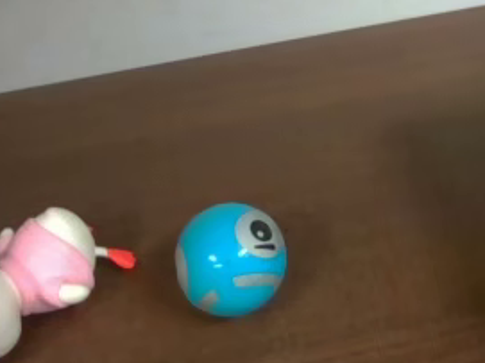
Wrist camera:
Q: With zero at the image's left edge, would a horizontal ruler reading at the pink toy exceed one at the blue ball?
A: no
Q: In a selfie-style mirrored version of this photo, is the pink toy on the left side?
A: no
